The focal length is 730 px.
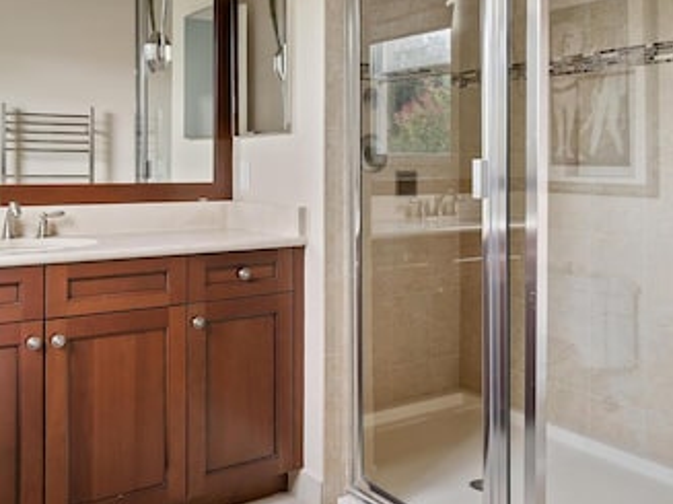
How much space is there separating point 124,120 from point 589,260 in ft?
5.53

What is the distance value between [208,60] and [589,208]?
5.11 feet

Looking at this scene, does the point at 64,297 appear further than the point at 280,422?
No

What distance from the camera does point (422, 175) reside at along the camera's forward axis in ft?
7.68

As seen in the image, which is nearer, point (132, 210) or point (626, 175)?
point (626, 175)

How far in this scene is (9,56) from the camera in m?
2.42

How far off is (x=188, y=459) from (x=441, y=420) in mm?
824

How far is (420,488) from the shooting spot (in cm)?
244

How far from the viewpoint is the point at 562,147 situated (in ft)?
6.51

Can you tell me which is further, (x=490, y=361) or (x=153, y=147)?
(x=153, y=147)

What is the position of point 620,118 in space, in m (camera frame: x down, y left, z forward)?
(-0.41, -0.87, 2.21)

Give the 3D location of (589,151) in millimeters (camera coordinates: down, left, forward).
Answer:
(-297, -739, 2123)

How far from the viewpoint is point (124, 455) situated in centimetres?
226

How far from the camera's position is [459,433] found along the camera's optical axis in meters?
2.34

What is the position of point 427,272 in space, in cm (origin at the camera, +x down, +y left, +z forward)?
(6, -30, 241)

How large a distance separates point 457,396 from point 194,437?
847 mm

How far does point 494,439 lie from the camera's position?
205 cm

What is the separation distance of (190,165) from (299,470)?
1202 millimetres

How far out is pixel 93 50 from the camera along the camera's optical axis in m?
2.58

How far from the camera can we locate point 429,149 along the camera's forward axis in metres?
2.31

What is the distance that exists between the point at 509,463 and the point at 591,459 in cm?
41
